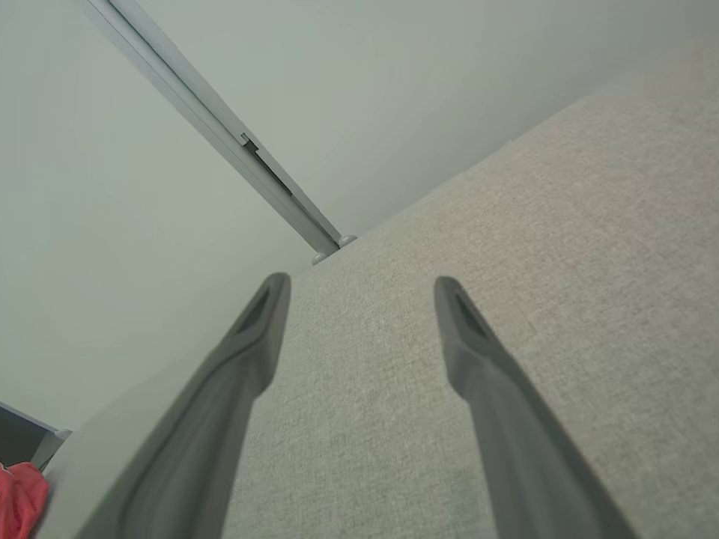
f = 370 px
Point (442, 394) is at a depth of 20.0 centimeters.
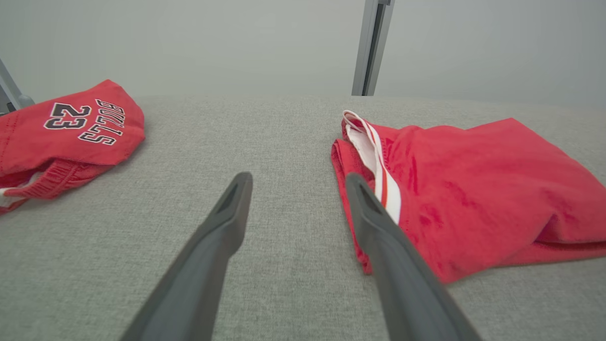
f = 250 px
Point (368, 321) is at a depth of 14.0 centimeters.
